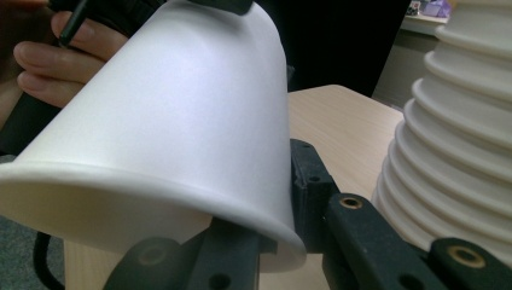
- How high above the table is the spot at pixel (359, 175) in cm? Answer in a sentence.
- It's 0.0 cm up.
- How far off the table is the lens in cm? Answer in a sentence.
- The camera is at 22.1 cm.
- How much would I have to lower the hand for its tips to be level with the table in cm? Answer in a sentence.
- The drop is 15.5 cm.
